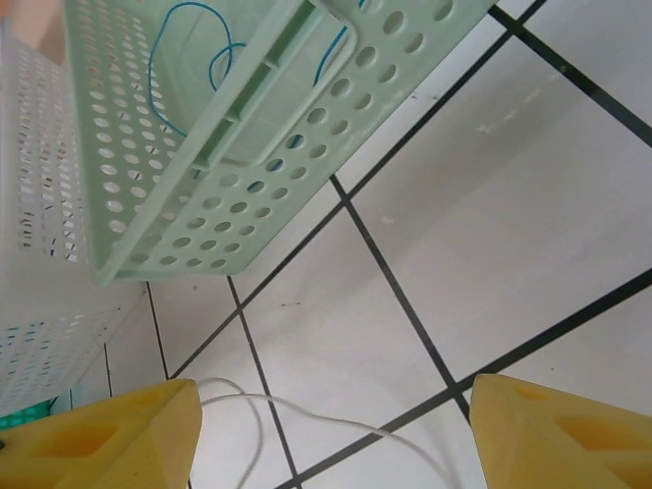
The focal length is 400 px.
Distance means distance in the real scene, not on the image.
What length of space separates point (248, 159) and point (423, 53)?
0.276 ft

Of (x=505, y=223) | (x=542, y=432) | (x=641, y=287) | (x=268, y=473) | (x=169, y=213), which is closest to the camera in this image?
(x=542, y=432)

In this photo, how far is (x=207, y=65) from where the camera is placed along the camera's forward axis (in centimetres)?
31.2

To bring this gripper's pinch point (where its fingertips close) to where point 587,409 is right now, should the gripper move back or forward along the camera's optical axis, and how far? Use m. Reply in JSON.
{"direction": "back", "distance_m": 0.022}

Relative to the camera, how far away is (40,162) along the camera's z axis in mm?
311

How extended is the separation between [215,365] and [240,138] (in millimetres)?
161

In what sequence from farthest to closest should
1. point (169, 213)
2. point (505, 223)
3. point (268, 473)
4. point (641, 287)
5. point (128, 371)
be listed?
point (128, 371), point (268, 473), point (169, 213), point (505, 223), point (641, 287)

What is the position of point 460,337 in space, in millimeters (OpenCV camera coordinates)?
(51, 34, 153)

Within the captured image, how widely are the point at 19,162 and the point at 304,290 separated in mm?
242

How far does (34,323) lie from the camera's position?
0.894 feet

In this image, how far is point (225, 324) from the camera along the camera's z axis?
256 mm

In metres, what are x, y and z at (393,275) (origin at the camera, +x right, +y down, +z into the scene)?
(0.030, 0.012, 0.177)

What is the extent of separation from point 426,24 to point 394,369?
138mm

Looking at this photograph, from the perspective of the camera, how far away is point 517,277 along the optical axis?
14.2 centimetres

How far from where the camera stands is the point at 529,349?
0.136 metres

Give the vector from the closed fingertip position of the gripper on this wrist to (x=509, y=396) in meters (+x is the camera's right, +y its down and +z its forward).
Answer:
(0.033, -0.006, -0.017)

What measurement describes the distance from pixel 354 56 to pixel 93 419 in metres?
0.138

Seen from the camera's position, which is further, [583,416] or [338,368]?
[338,368]

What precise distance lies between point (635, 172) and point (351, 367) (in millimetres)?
130

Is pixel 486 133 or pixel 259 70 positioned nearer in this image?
pixel 259 70

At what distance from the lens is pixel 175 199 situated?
0.554ft

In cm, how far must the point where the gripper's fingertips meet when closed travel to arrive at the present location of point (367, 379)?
9.0

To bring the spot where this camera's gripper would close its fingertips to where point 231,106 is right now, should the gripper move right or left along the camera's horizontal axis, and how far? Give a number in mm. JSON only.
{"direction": "left", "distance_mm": 33}

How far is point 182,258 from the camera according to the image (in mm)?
208

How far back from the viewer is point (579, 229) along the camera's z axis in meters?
0.131

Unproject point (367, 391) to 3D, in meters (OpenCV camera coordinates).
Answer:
(0.018, 0.063, 0.178)

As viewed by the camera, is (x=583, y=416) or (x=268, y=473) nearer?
(x=583, y=416)
